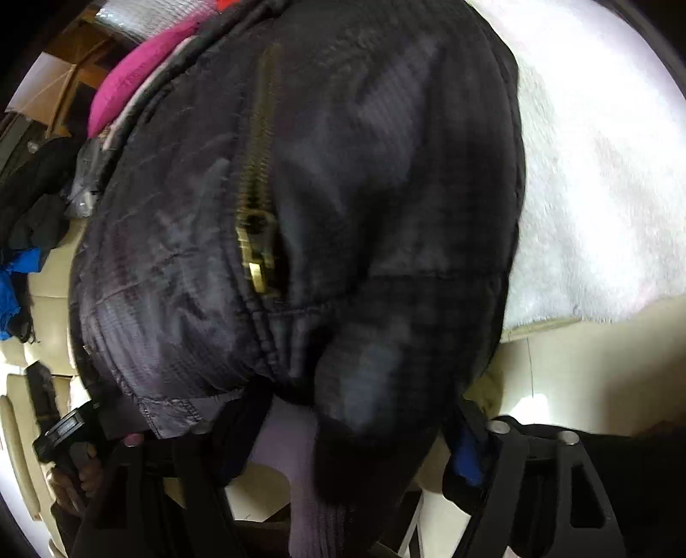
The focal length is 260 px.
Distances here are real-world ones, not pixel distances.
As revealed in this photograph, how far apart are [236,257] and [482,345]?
0.093 metres

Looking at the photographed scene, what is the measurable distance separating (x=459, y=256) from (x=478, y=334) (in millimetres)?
24

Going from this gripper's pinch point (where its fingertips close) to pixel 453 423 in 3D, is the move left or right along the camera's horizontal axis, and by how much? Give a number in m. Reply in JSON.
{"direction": "right", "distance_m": 0.038}

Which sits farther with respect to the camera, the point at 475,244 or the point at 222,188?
the point at 222,188

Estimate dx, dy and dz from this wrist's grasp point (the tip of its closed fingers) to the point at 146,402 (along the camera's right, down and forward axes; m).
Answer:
(-0.143, 0.034, 0.007)

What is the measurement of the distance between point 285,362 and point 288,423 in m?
0.025

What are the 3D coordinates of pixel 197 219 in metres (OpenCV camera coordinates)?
(-0.066, -0.037, 0.099)

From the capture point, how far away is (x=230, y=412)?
83 millimetres

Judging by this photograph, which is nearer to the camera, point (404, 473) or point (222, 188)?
point (404, 473)

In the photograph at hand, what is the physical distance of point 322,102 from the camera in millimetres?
87

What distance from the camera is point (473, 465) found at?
6.5cm

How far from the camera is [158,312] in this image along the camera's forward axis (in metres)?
0.110

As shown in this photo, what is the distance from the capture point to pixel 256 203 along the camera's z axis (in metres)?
0.093

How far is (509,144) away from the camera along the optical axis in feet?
0.230

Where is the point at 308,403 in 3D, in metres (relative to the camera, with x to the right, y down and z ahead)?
(-0.016, 0.040, 0.100)

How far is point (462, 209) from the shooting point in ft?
0.239

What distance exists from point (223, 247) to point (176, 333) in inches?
2.04

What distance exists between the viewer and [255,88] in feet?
0.312

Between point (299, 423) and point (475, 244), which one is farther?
point (299, 423)

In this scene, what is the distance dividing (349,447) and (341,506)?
0.024m

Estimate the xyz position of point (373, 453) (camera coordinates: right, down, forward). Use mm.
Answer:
(9, 50, 77)

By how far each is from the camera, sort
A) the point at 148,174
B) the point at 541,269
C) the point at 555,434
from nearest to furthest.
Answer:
1. the point at 555,434
2. the point at 541,269
3. the point at 148,174

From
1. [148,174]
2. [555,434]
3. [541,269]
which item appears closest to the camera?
[555,434]

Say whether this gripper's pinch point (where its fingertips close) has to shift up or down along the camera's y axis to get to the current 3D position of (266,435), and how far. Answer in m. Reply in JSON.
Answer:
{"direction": "down", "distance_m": 0.020}

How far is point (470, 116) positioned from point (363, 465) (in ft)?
0.421

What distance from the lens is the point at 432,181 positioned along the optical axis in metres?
0.076

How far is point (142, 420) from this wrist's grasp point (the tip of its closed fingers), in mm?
175
